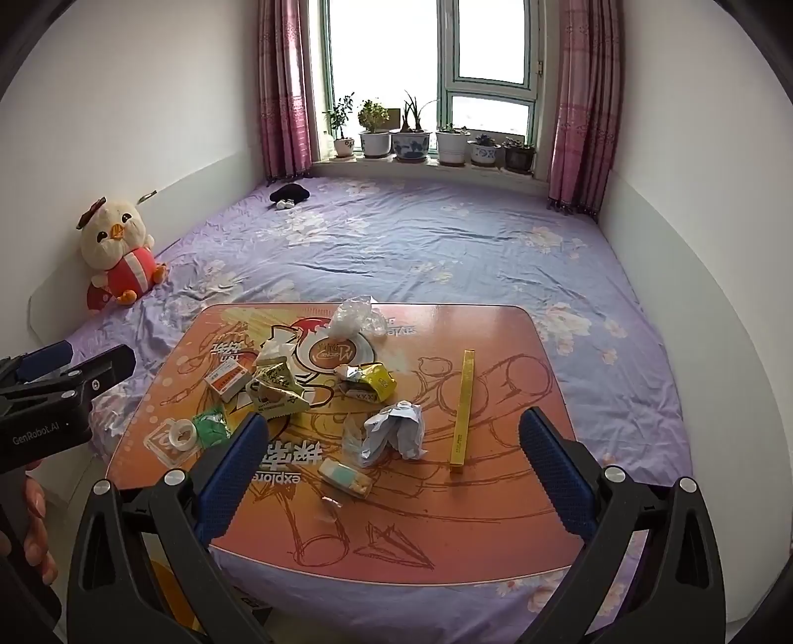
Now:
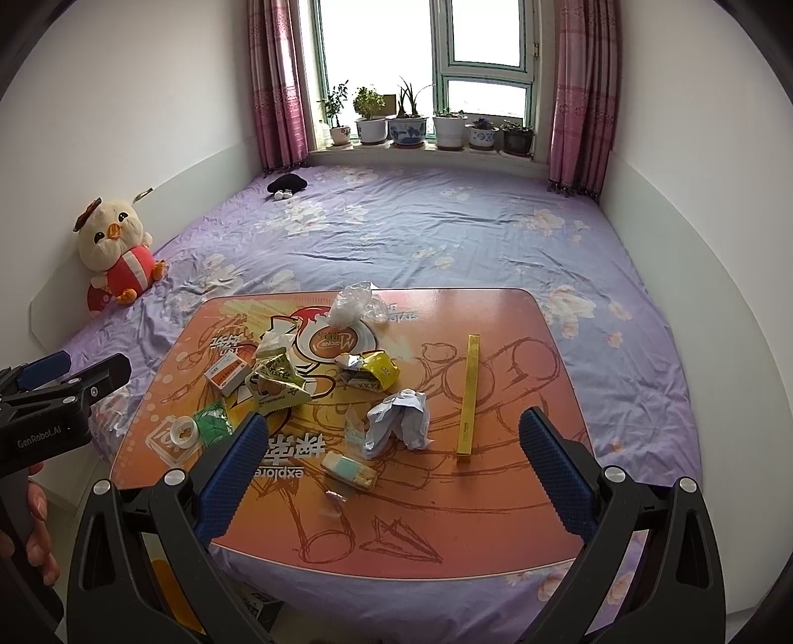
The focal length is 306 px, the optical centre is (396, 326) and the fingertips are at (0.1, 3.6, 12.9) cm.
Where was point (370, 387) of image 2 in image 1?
[367, 398]
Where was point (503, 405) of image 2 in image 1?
[496, 419]
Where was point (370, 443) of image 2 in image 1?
[367, 452]
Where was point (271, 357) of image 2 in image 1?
[272, 366]
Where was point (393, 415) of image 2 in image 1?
[389, 426]
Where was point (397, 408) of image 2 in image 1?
[394, 419]
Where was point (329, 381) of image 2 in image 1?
[328, 391]
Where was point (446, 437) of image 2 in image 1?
[440, 448]
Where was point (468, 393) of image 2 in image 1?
[462, 406]
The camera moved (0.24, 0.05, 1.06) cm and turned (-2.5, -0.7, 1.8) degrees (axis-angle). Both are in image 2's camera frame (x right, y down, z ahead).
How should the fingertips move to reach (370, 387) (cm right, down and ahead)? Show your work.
Same point in image 1: (367, 398)
Lens distortion: small
Corrected for the turn = (367, 398) rotated by (2.5, 0.7, -1.8) degrees = (373, 385)
Parallax in x = 373 - 370 = 3 px, too small to triangulate
Depth by eye ≈ 31.8 cm
Right of the camera ≈ -2.8 cm
Down from the camera ≈ 6.5 cm
From the fingertips = (right, down, depth) - fingertips = (-2.8, 6.5, 31.8) - (0.1, 3.6, 12.9) = (-2.9, 2.9, 18.9) cm
Would the fingertips close on that exact spot? no
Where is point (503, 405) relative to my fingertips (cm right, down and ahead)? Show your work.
Same point in image 1: (496, 419)
Lens distortion: small
Corrected for the turn = (496, 419) rotated by (2.5, 0.7, -1.8) degrees = (502, 402)
Parallax in y = 402 - 405 = -3 px, too small to triangulate
Depth by eye ≈ 30.0 cm
Right of the camera ≈ 11.3 cm
Down from the camera ≈ 8.4 cm
From the fingertips = (right, down, depth) - fingertips = (11.3, 8.4, 30.0) - (0.1, 3.6, 12.9) = (11.2, 4.8, 17.1) cm
Would the fingertips close on that exact spot? no
